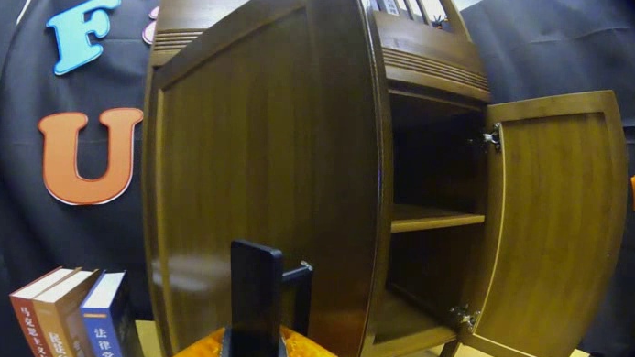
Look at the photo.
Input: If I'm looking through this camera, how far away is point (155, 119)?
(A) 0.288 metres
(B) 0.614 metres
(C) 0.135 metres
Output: A
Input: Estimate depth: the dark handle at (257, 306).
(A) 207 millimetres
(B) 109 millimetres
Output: B
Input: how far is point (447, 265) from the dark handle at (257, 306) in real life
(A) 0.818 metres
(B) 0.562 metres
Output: B
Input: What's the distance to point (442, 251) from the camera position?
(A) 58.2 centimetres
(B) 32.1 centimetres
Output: A
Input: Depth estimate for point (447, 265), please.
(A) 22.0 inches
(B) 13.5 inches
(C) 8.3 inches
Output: A
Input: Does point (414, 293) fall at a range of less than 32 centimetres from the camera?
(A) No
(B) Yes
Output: A
